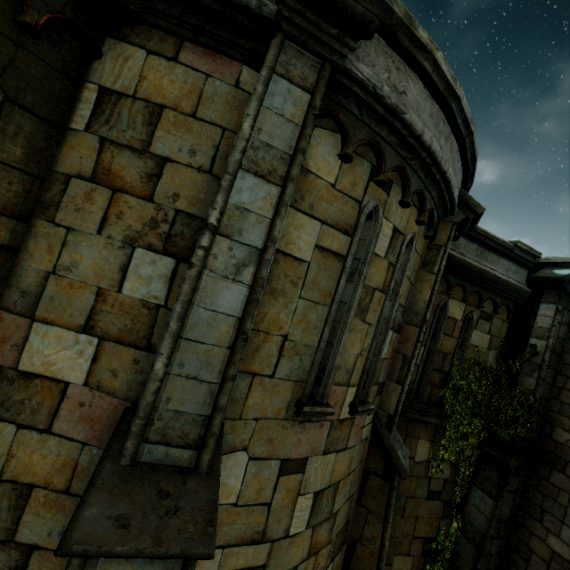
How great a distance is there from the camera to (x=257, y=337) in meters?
2.91

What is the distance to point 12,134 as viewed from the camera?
7.53 ft

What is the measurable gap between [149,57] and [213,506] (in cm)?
397

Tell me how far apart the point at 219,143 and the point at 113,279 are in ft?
5.18

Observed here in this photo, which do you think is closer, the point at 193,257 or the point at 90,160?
the point at 193,257

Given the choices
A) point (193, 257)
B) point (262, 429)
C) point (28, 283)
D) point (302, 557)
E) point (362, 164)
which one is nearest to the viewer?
point (193, 257)

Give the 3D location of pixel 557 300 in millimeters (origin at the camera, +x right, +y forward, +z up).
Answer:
(6668, 6984, -382)

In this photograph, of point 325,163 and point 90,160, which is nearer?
point 90,160

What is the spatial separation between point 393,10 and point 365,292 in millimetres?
2859

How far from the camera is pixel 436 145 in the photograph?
3.50m

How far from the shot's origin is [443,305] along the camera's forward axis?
23.0 ft

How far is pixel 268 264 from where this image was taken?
2.53m

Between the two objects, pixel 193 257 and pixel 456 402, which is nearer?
pixel 193 257

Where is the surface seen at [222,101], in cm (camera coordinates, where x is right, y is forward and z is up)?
(-59, 268, 172)

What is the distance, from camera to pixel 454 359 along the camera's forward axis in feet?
22.2

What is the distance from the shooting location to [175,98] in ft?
8.66

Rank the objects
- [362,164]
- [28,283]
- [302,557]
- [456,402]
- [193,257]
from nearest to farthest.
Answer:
[193,257] < [28,283] < [362,164] < [302,557] < [456,402]

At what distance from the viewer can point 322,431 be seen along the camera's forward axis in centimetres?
352

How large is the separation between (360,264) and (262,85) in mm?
2104

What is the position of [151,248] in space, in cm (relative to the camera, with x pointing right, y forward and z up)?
(-121, 260, 33)

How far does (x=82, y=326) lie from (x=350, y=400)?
3180 mm

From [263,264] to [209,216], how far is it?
593mm

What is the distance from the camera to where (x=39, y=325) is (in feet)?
8.20
